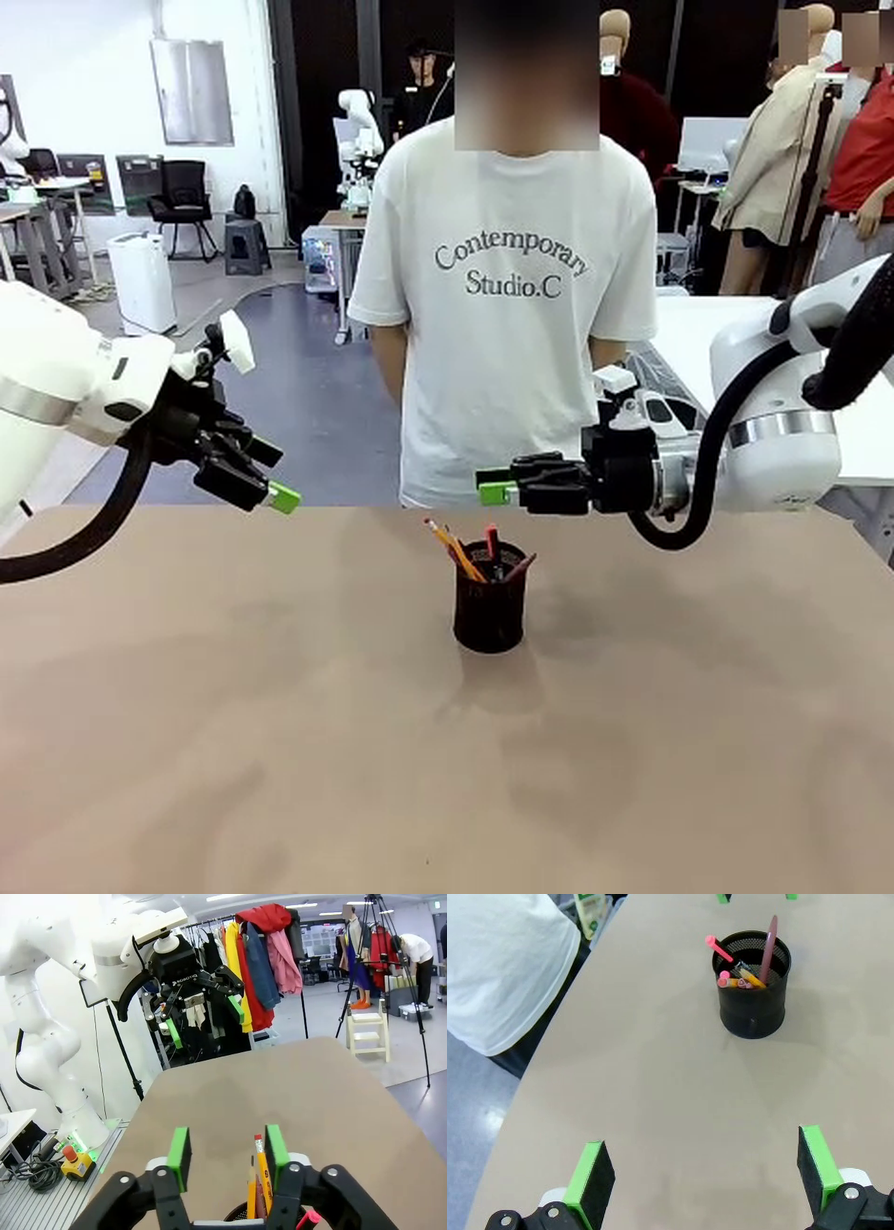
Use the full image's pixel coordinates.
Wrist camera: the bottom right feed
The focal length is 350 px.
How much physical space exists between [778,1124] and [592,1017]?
28.8 centimetres

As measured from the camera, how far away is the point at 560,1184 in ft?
1.267

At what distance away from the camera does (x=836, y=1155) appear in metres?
0.331

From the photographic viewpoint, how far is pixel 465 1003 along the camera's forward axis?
517 mm

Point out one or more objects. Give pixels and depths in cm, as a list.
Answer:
- pinkish-red stick [771, 943]: 31.3 cm
- holder [753, 996]: 33.4 cm

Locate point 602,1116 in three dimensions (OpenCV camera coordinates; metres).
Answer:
(-0.082, 0.066, 0.411)

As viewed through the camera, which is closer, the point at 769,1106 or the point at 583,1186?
the point at 583,1186

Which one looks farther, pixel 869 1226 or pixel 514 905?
pixel 514 905

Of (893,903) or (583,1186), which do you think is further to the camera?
(893,903)

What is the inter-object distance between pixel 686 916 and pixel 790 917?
0.167 m

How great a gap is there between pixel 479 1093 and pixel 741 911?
167.6 centimetres

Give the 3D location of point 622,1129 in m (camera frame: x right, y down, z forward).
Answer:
(-0.057, 0.079, 0.400)

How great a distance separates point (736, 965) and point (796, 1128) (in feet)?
0.636

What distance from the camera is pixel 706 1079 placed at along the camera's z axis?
1.321ft

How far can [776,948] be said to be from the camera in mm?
349

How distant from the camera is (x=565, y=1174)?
0.390m

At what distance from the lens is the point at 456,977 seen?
476 mm

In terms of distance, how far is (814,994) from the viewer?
41.8 cm
